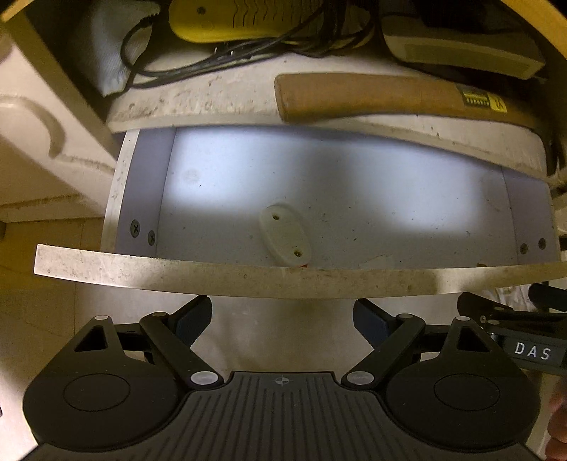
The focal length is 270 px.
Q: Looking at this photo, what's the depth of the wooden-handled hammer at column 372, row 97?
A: Roughly 14.7 cm from the viewpoint.
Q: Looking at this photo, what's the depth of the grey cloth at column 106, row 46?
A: Roughly 11.2 cm from the viewpoint.
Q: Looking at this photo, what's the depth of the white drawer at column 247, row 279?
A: Roughly 11.2 cm from the viewpoint.
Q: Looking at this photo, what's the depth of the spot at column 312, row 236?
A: Roughly 22.0 cm from the viewpoint.
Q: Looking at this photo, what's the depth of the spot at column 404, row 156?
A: Roughly 24.4 cm from the viewpoint.
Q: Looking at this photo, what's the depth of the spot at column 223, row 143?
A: Roughly 23.2 cm from the viewpoint.
